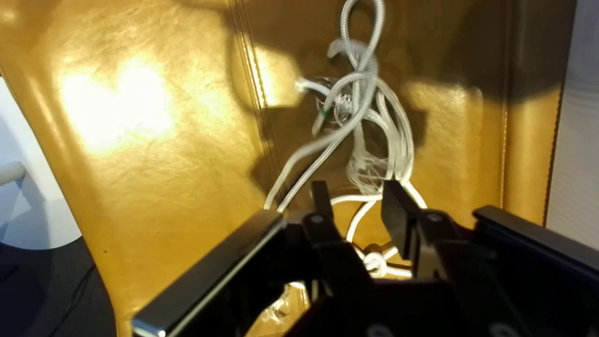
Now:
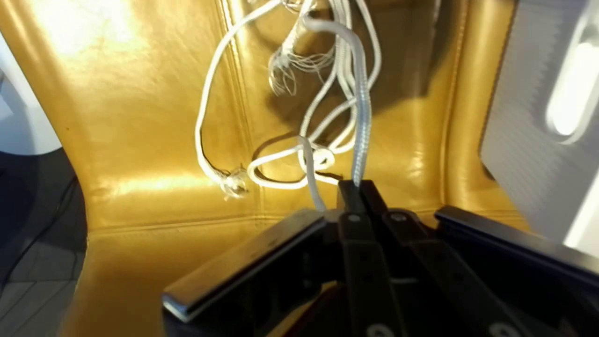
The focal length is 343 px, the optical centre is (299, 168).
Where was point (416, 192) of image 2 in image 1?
hidden
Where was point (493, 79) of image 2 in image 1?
[544, 172]
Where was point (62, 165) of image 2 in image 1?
[76, 258]
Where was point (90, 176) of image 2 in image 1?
[124, 299]
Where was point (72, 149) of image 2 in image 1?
[108, 271]
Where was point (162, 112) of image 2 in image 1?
[201, 226]
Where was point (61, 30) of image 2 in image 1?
[103, 156]
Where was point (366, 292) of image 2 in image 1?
on the gripper
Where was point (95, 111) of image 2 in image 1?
[133, 230]
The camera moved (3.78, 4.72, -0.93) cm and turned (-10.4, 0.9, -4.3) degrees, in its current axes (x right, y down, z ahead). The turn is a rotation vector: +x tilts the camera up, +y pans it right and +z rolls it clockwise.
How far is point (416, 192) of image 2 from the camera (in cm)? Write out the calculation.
Match in image 1: hidden, so can't triangulate
Depth ~ 38.4 cm
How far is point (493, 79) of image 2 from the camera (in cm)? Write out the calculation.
Match in image 1: (544, 172)
Lens distortion: small
Corrected for the turn = (544, 172) rotated by (10.4, -0.9, 4.3) degrees = (540, 128)
Disparity in y = 128 - 79 = 49 px
Pixels from centre = 128 - 168 = -40 px
Depth = (focal length * move down - pixels from centre * move ahead) / disparity = (343 * 4.72 - (-40) * (-0.93)) / 49 = (1618.96 - 37.2) / 49 = 1581.76 / 49 = 32.3 cm
